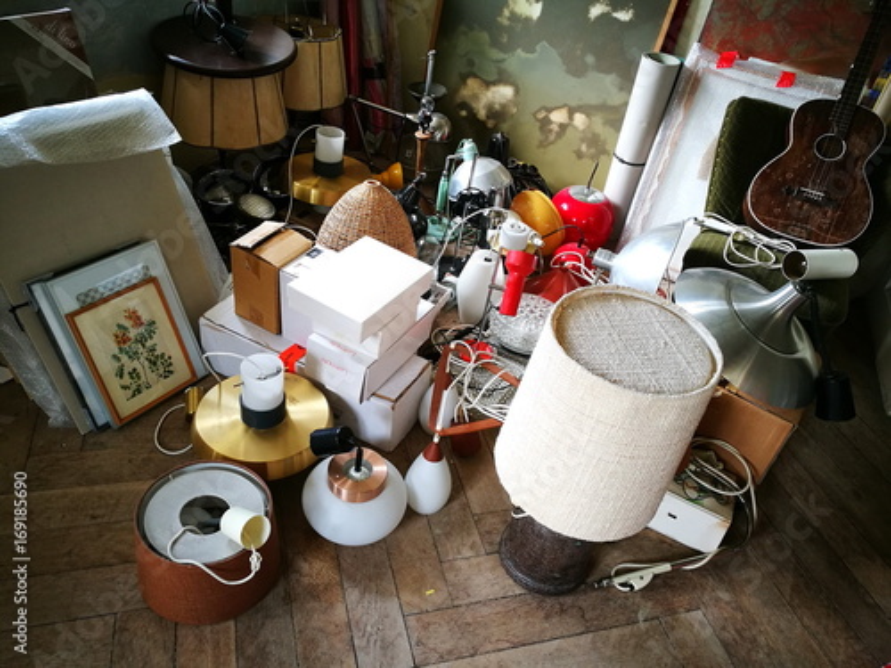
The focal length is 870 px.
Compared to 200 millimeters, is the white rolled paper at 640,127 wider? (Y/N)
N
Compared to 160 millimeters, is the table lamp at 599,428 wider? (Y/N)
Y
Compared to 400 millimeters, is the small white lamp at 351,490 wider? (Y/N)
N
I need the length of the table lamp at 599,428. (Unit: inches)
~20.1 inches
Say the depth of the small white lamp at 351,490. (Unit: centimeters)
~188.1 centimeters
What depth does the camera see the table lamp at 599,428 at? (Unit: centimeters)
~133.1 centimeters
